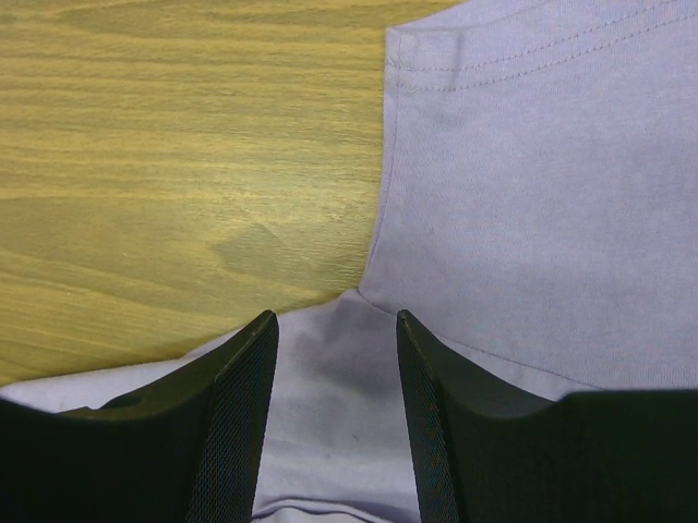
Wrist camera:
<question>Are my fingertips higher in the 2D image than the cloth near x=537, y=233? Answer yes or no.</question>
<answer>No.</answer>
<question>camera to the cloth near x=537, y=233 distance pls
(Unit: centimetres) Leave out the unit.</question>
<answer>15.9</answer>
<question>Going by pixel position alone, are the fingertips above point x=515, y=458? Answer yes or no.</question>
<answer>Yes.</answer>
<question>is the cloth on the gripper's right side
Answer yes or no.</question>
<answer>Yes.</answer>
